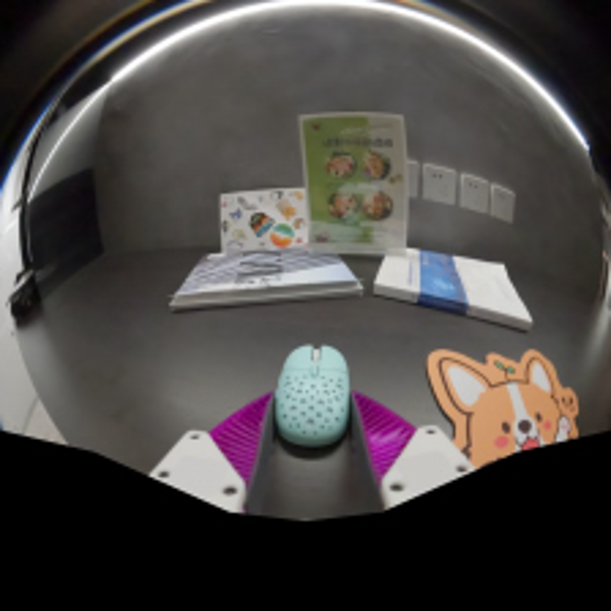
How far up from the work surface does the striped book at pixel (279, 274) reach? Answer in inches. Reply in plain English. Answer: Its top is 0.7 in up.
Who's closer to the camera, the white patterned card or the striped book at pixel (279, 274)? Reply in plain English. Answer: The striped book sits closer.
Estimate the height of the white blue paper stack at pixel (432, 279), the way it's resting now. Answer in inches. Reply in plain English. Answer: I'd say 1.2 in.
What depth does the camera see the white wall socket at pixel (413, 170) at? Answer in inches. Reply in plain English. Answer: Depth: 17.5 in.
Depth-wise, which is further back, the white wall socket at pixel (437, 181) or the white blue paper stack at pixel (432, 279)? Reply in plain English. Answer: the white wall socket
